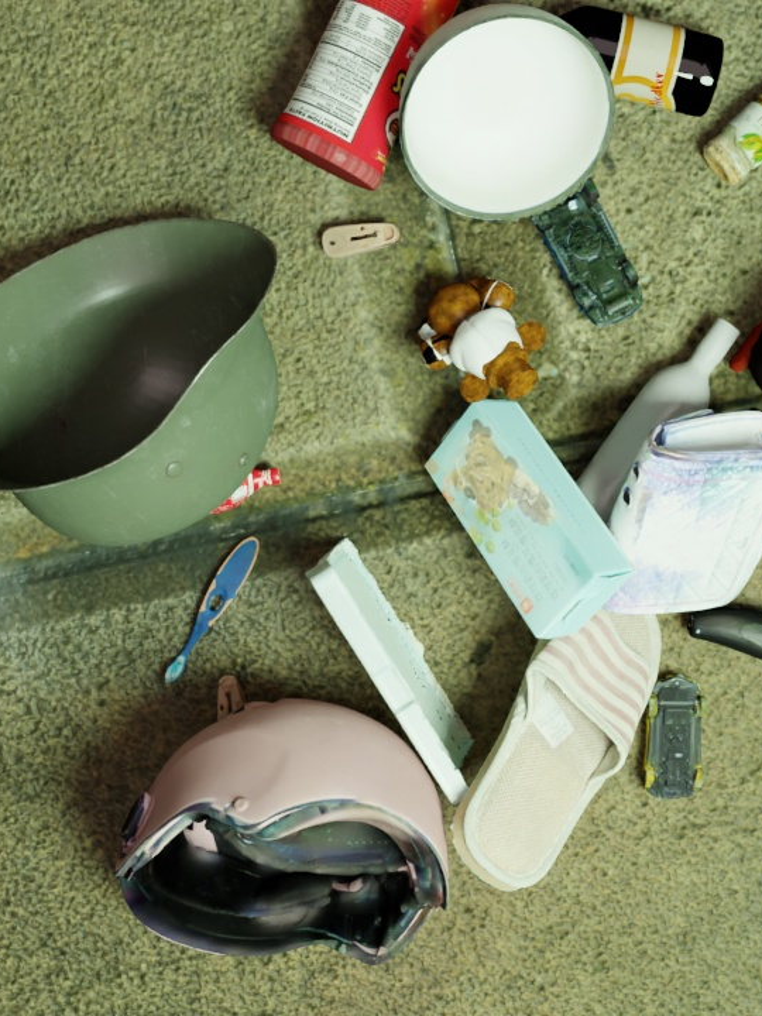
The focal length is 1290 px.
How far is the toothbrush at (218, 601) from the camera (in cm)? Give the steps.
Edges: (255, 537), (165, 681)
Actual size across the view ~ 13.4 cm
Size in pixels = sqrt((255 - 165)**2 + (681 - 537)**2) = 170 px
Distance from the camera = focal length * actual size / size in pixels = 1290 * 13.4 / 170 = 101.7 cm
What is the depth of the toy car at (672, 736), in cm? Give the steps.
Edges: (676, 675), (670, 798)
Actual size across the view ~ 10.0 cm
Size in pixels = sqrt((676 - 670)**2 + (798 - 675)**2) = 123 px
Distance from the camera = focal length * actual size / size in pixels = 1290 * 10.0 / 123 = 104.9 cm
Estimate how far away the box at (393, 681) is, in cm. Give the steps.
Edges: (321, 559), (465, 790)
Actual size across the view ~ 20.5 cm
Size in pixels = sqrt((465 - 321)**2 + (790 - 559)**2) = 272 px
Distance from the camera = focal length * actual size / size in pixels = 1290 * 20.5 / 272 = 97.2 cm
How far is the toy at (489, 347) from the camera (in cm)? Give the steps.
Edges: (416, 337), (546, 337)
Actual size across the view ~ 9.6 cm
Size in pixels = 546 - 416 = 130 px
Distance from the camera = focal length * actual size / size in pixels = 1290 * 9.6 / 130 = 95.3 cm
